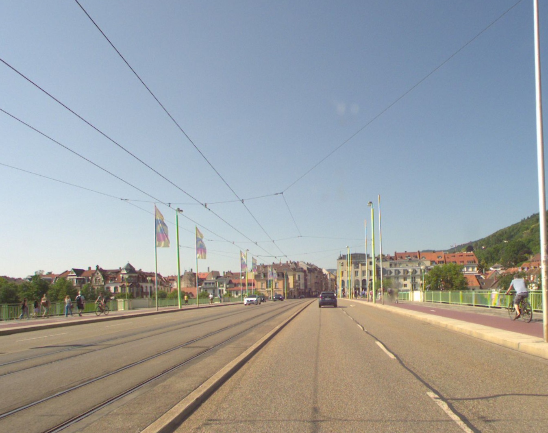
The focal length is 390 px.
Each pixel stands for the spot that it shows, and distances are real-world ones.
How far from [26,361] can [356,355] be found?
7476 millimetres

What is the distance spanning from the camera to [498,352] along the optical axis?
27.7ft

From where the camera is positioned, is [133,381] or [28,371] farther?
[28,371]

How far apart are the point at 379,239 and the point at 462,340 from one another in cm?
2507

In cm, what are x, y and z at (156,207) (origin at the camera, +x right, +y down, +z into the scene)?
(-1076, -62, 3880)

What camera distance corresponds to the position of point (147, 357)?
28.9 feet

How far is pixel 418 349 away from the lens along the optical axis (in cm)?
914

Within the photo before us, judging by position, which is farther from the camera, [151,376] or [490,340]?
[490,340]

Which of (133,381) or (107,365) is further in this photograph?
(107,365)

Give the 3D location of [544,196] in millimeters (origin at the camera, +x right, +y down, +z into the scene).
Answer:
(6637, -505, 9258)

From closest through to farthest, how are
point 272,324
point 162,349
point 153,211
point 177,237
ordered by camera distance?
1. point 162,349
2. point 272,324
3. point 153,211
4. point 177,237

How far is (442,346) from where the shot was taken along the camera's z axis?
9.69 meters

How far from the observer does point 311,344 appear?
10.5 meters

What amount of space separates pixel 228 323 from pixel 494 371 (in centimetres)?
1309

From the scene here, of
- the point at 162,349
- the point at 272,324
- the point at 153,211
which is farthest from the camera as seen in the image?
the point at 153,211

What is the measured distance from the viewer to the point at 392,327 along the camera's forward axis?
49.3 ft

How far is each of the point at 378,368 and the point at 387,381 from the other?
1.07m

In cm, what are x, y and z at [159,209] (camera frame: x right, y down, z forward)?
(-1055, -38, 3886)

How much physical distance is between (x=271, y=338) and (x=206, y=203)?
761 centimetres

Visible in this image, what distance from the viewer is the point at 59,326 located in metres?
22.6

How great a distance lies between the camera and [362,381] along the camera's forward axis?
597 centimetres

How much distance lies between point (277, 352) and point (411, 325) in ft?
27.9

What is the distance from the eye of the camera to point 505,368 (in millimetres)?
6620
